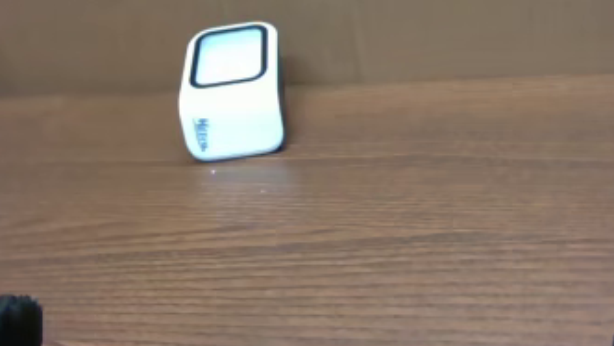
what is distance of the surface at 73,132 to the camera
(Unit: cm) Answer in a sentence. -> Relative to the camera, the surface at 73,132 sits at a depth of 66.6cm.
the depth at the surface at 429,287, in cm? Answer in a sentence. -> The surface at 429,287 sits 36.7cm from the camera.
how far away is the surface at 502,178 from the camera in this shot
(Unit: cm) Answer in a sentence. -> From the lens, the surface at 502,178 is about 44.9cm away.
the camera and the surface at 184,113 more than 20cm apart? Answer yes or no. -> yes
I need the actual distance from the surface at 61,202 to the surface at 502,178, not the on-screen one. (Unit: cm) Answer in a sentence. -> The actual distance between the surface at 61,202 and the surface at 502,178 is close to 37.0cm.
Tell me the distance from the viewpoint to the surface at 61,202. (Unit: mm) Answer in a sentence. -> The surface at 61,202 lies at roughly 534mm from the camera.
